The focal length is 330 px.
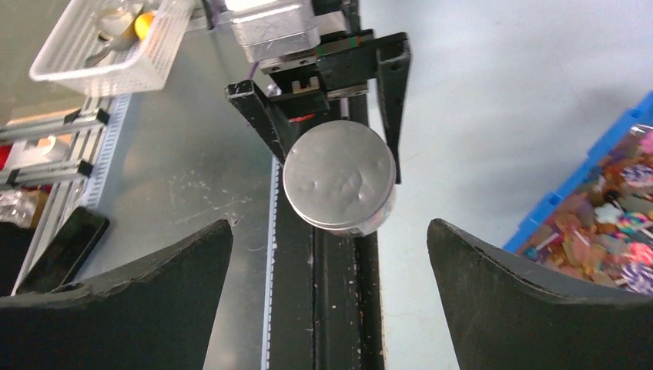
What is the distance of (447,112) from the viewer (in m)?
0.52

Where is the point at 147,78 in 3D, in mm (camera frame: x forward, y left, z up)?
(662, 366, 216)

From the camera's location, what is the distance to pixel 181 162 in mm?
598

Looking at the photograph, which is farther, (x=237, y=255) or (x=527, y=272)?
(x=237, y=255)

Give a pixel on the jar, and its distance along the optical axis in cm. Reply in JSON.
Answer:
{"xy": [339, 173], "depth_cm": 24.2}

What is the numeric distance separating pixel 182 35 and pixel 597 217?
836 mm

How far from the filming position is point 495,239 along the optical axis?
42.9 cm

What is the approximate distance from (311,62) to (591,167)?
11.90 inches

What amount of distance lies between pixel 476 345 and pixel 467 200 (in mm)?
390

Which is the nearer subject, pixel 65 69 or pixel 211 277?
pixel 211 277

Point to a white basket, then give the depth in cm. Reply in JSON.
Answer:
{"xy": [108, 38], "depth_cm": 75.8}

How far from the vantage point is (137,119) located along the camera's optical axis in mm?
672

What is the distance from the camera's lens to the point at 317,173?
24.6 centimetres

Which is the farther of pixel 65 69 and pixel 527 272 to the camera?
pixel 65 69

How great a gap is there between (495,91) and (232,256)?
0.48 meters

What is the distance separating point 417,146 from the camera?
510mm

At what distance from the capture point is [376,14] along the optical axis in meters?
0.65

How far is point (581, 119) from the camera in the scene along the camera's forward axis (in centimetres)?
47.0

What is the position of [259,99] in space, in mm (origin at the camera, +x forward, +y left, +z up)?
(227, 48, 59)
